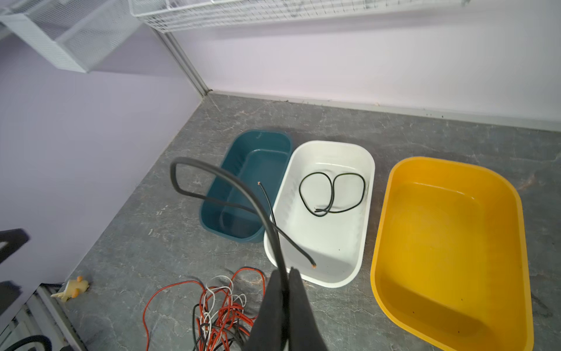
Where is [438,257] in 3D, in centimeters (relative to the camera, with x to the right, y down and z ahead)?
(24.8, 13.4, 31.4)

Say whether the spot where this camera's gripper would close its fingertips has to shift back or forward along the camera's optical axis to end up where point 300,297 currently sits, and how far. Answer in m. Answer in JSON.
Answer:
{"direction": "back", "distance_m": 0.021}

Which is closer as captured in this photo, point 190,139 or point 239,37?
point 239,37

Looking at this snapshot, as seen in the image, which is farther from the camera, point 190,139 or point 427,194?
point 190,139

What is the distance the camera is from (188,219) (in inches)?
19.55

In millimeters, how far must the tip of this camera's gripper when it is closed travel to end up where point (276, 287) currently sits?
17

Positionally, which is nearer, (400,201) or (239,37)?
(400,201)

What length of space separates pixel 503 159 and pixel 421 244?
0.220 m

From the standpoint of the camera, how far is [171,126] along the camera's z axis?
73.8 centimetres

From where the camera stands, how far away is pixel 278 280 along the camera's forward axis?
0.082 meters

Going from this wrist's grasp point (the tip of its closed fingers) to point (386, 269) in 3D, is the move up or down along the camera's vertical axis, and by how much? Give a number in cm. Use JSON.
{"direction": "down", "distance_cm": 10.4}

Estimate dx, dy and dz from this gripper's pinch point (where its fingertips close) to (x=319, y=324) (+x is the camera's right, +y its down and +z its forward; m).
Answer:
(0.059, 0.186, 0.225)

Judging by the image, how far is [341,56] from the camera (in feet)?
1.527

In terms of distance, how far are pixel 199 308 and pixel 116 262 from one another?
281 millimetres

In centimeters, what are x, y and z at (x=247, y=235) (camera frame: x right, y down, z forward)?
(-7.9, 13.6, 42.5)

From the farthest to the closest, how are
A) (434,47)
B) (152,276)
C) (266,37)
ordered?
(266,37)
(152,276)
(434,47)

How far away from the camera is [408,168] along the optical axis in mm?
353

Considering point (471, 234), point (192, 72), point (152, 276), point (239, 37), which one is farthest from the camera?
point (192, 72)

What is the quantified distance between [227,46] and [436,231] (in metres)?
0.668

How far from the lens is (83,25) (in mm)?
375

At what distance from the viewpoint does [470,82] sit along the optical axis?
39.2cm

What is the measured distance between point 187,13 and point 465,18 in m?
0.476

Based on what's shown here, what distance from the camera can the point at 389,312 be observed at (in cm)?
25.1

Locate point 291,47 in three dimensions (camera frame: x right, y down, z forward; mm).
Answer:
(19, -290, 504)

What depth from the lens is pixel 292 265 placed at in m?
0.360

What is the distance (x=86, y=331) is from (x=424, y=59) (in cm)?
89.4

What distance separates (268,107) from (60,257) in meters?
0.706
